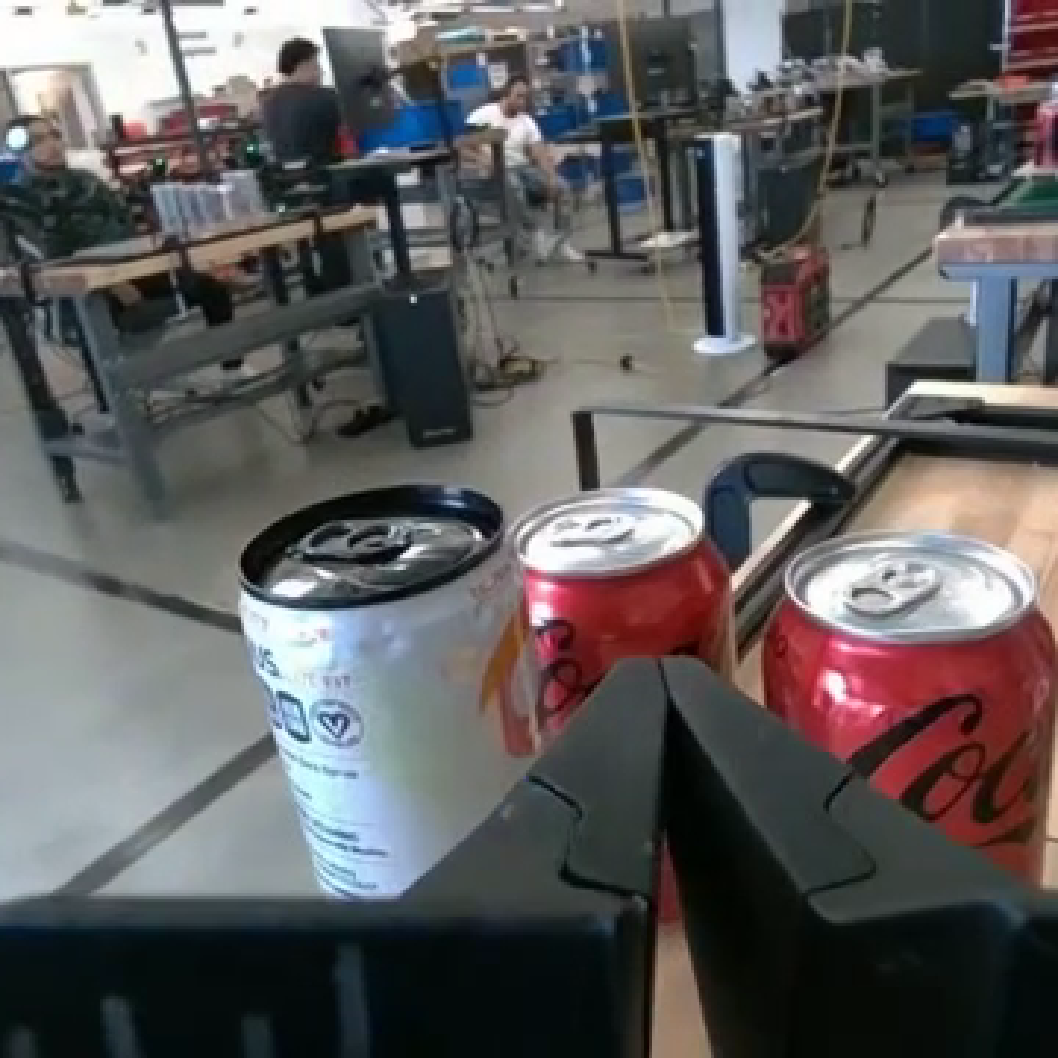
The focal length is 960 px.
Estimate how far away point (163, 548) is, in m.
3.030
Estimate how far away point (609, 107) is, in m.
5.397
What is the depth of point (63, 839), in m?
1.789
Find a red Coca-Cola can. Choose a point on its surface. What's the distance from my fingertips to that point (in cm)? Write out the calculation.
Where the fingertips would meet: pixel (664, 704), depth ≈ 11.0 cm
Red Coca-Cola can: pixel (912, 650), depth ≈ 19.3 cm
Forward = object depth - fingertip depth = 19.3 - 11.0 = 8.3 cm
Right of the fingertips ≈ 5.8 cm
Down from the fingertips ≈ 0.4 cm
Straight-line distance = sqrt(forward^2 + right^2 + down^2) = sqrt(8.3^2 + 5.8^2 + 0.4^2) = 10.1 cm
